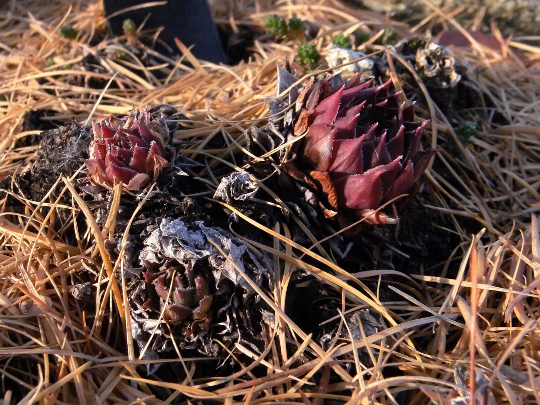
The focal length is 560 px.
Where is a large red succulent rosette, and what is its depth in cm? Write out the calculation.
Location: (358, 148)
Opposite edges: (312, 86), (402, 208)
Span in the image = √((402 − 312)² + (208 − 86)²) = 152 px
Physical span ≈ 5.0 cm
Depth = focal length × physical span / span in the image = 560 × 5.0 / 152 = 18.4 cm
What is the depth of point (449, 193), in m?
0.23
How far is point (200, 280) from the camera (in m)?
0.17
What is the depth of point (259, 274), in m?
0.18
